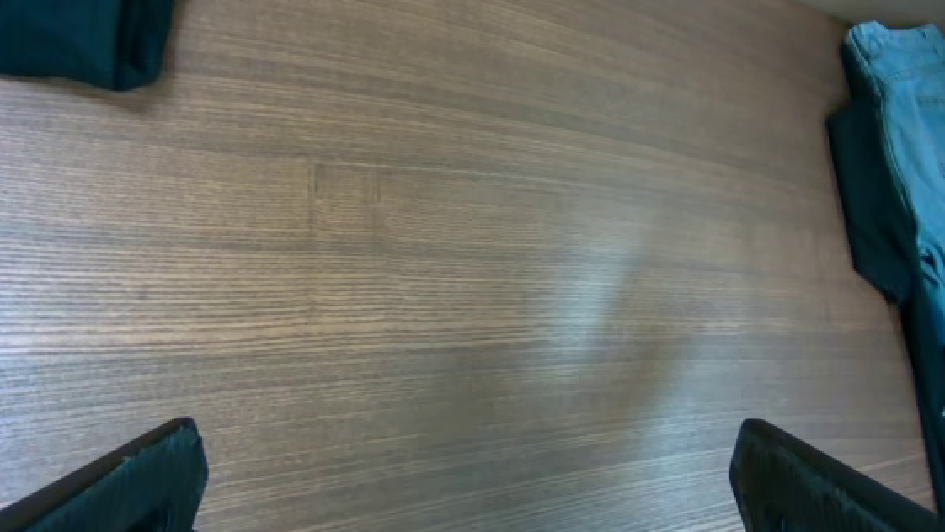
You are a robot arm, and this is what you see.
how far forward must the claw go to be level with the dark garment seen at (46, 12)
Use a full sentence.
Looking down the gripper's axis, the fingertips are behind the dark garment seen at (46, 12) by 0.167m.
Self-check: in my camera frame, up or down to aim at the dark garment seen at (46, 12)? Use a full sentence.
From the wrist cam's viewpoint, getting the tool on the dark garment seen at (46, 12) means going up.
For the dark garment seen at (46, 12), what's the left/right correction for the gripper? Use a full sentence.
The off-center distance of the dark garment seen at (46, 12) from the gripper centerline is 0.172m to the left.
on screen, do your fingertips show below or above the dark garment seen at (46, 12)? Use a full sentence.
In the photo, the fingertips are below the dark garment seen at (46, 12).
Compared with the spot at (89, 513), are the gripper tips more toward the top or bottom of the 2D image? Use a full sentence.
The gripper tips are closer to the top edge than the spot at (89, 513).
